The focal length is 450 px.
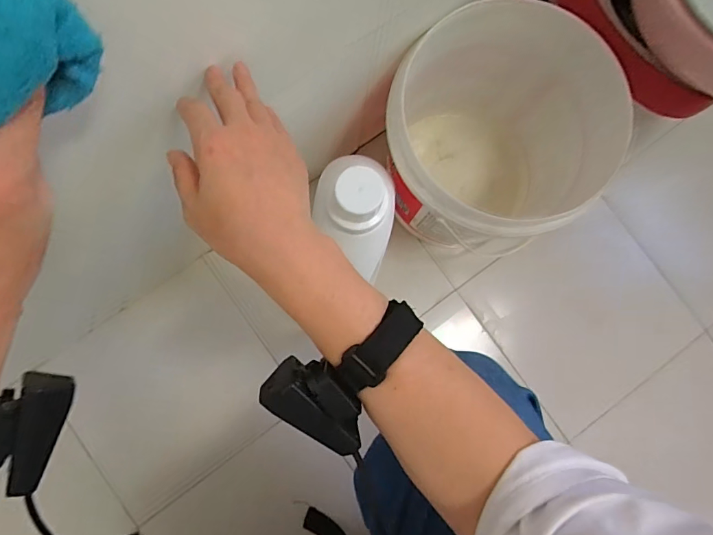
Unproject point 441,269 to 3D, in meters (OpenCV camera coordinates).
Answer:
(0.137, 0.003, 0.721)

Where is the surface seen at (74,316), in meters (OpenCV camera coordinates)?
(-0.412, 0.071, 0.644)

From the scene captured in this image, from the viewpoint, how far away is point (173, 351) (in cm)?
69.2

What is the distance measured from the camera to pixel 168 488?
2.174ft

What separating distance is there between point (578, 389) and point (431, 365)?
650 mm

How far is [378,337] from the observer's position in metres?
0.266

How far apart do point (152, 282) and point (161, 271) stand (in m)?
0.023

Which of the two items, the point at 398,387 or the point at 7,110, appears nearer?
the point at 7,110

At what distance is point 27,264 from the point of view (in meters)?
0.250

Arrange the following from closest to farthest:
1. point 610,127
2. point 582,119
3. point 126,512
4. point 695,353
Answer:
point 610,127 → point 582,119 → point 126,512 → point 695,353

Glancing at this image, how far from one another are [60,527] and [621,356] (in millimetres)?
897

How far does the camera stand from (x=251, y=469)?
68.0 centimetres

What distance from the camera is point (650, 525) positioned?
0.221 m

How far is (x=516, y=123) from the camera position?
664 mm

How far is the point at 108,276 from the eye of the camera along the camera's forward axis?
65.9cm

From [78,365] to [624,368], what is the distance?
86.1cm

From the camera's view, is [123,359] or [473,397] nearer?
[473,397]

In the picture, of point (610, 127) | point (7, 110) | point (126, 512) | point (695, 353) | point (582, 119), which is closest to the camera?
point (7, 110)

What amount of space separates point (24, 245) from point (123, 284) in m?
0.459

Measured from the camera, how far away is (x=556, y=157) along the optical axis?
63.7 cm

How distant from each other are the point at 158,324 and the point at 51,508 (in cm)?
28.6

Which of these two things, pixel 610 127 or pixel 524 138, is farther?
pixel 524 138

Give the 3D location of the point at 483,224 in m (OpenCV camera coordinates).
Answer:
(0.141, -0.048, 0.498)
